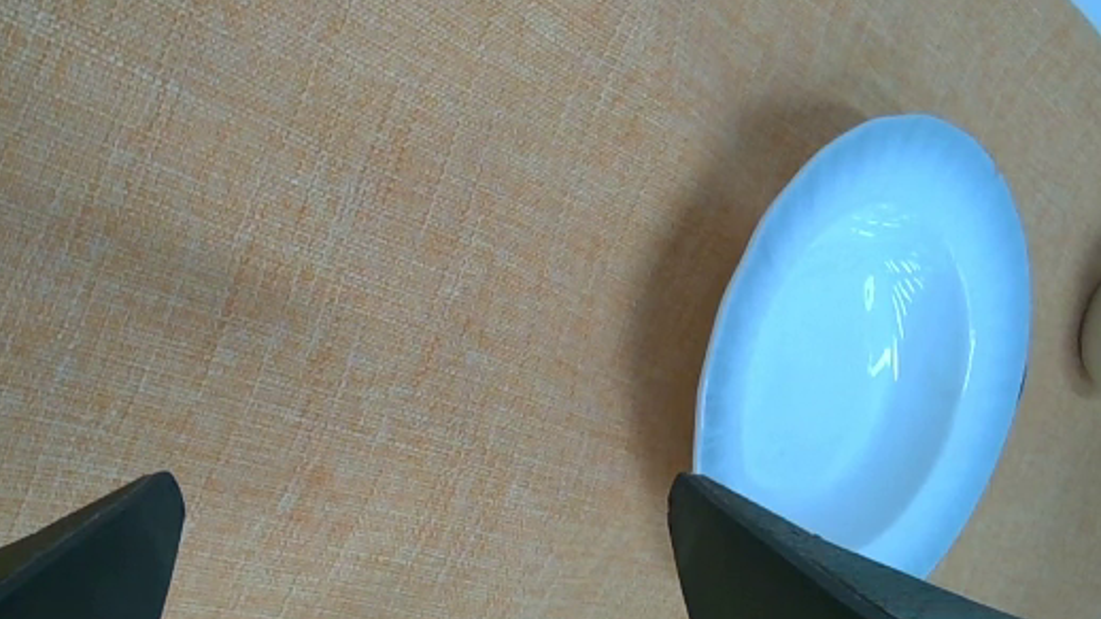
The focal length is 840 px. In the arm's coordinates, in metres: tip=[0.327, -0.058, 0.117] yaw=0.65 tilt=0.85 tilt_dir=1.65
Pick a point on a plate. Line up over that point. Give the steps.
Plate: at (861, 377)
Spot straight below the gripper: (242, 399)
Error right in the image ≈ 0.269 m
Error up in the image ≈ -0.018 m, after correcting for the viewing angle (in raw pixels, the point is above the landing spot)
Image right, in the arm's axes = (cos(yaw), sin(yaw)) = (cos(0.65), sin(0.65)) = (0.796, 0.605)
Image up, in the arm's axes = (-sin(yaw), cos(yaw)) = (-0.605, 0.796)
Move = error right × image right + error up × image up = 0.269 × (0.796, 0.605) + (-0.018) × (-0.605, 0.796) = (0.225, 0.148) m
New position = tip + move = (0.327, -0.058) + (0.225, 0.148) = (0.552, 0.090) m
Distance to move = √(0.225² + 0.148²) = 0.269 m
Lined up already (within 0.02 m)? 0.269 ≥ 0.02, so no
